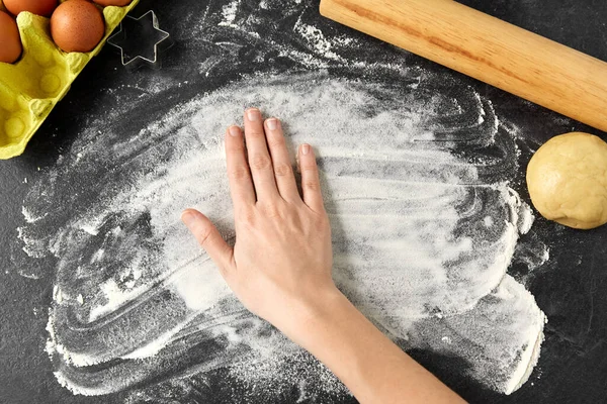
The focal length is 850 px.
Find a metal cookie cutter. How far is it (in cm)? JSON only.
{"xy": [141, 41], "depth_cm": 67.5}
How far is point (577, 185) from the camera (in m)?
0.631
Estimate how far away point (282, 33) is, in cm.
69.2
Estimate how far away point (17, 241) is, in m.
0.680
